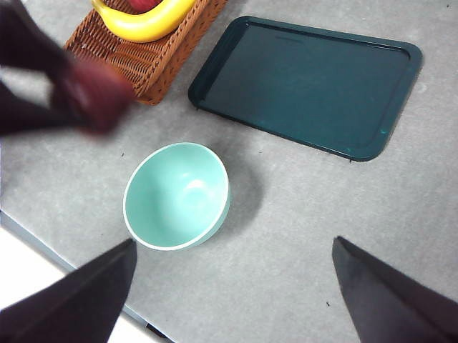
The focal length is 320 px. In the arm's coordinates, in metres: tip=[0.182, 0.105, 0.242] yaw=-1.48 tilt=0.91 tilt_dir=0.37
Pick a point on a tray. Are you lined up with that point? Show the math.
Tray: pixel (307, 86)
Where the gripper would land if lowered vertically: (310, 307)
Offset right in the picture ≈ 0.024 m
Offset up in the picture ≈ 0.255 m
Picture right, in the arm's axes = (cos(yaw), sin(yaw)) = (cos(-1.48), sin(-1.48)) = (0.091, -0.996)
Picture up, in the arm's axes = (-sin(yaw), cos(yaw)) = (0.996, 0.091)
Move = offset right × picture right + offset up × picture up = 0.024 × (0.091, -0.996) + 0.255 × (0.996, 0.091) = (0.256, -0.001) m
Target = tip + move = (0.182, 0.105) + (0.256, -0.001) = (0.438, 0.104) m
Distance to move = √(0.256² + (-0.001)²) = 0.256 m
Lined up (within 0.02 m)? 0.256 ≥ 0.02, so no
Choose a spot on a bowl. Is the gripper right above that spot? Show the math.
Bowl: pixel (178, 196)
Where the gripper would land if lowered vertically: (310, 307)
Offset right in the picture ≈ -0.143 m
Offset up in the picture ≈ 0.125 m
Picture right, in the arm's axes = (cos(yaw), sin(yaw)) = (cos(-1.48), sin(-1.48)) = (0.091, -0.996)
Picture up, in the arm's axes = (-sin(yaw), cos(yaw)) = (0.996, 0.091)
Move = offset right × picture right + offset up × picture up = -0.143 × (0.091, -0.996) + 0.125 × (0.996, 0.091) = (0.111, 0.154) m
Target = tip + move = (0.182, 0.105) + (0.111, 0.154) = (0.293, 0.259) m
Distance to move = √(0.111² + 0.154²) = 0.190 m
Lined up (within 0.02 m)? 0.190 ≥ 0.02, so no
